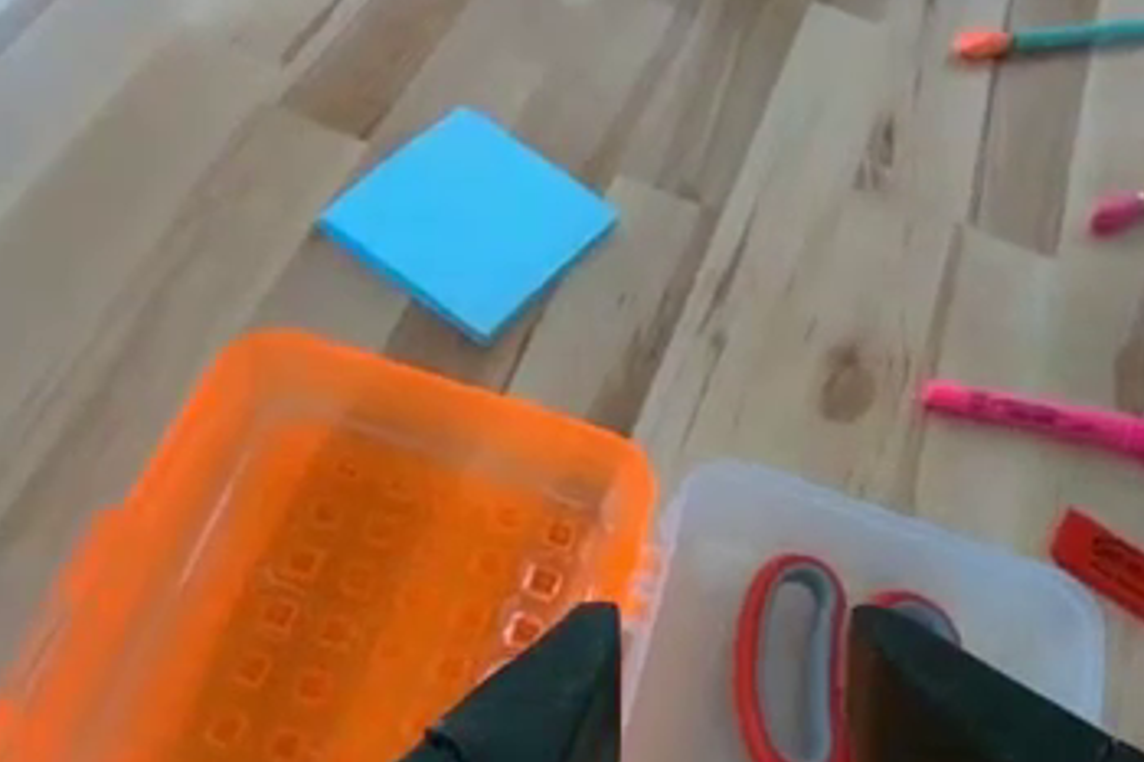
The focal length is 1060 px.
**Question:** need width of the light-blue notepad
Report lengths in centimetres. Number only.
**Answer:** 7.8

**Question:** How far back from the lens is the orange container (centimetres)? Number only.
**Answer:** 32.3

**Question:** distance camera the light-blue notepad
Report lengths in centimetres. Number only.
**Answer:** 38.3

